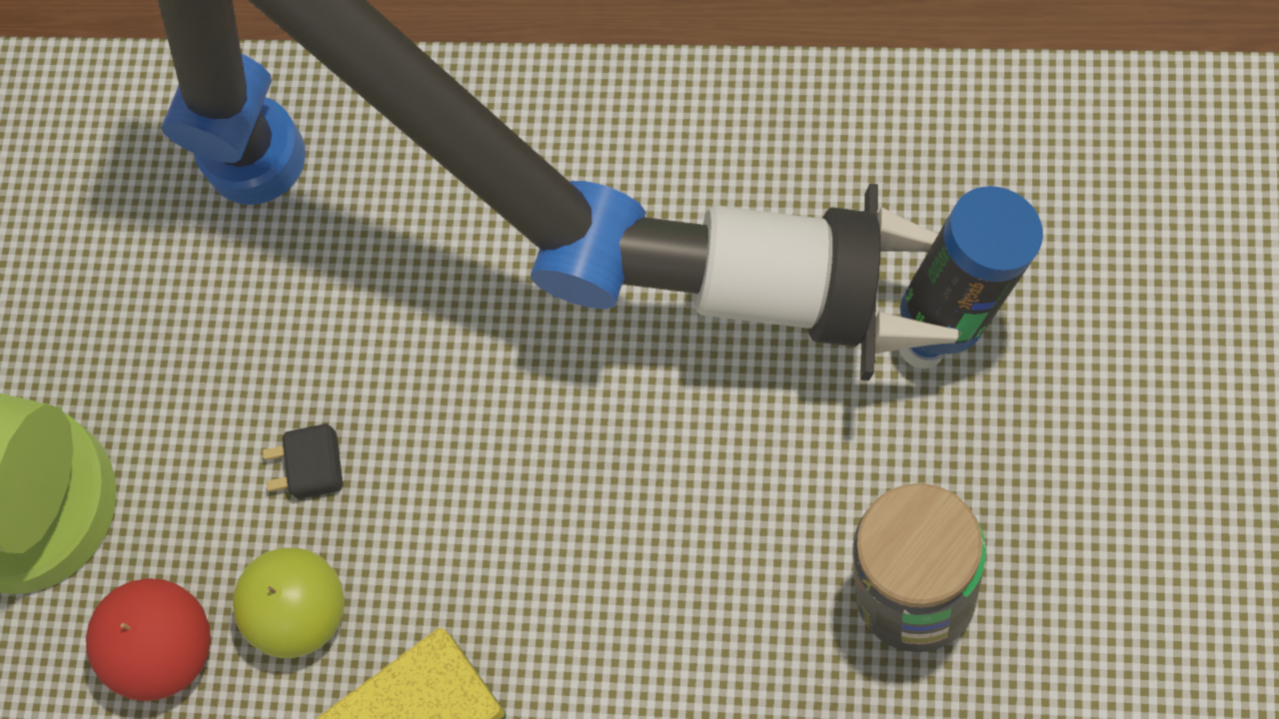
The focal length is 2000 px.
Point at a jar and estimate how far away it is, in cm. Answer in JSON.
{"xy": [918, 566], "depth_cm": 112.8}
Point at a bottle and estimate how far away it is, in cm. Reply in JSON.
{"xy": [971, 269], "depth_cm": 115.5}
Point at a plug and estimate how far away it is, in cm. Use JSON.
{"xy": [308, 461], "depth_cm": 131.7}
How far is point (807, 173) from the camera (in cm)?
136.6
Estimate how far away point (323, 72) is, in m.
1.44
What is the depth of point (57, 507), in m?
1.28
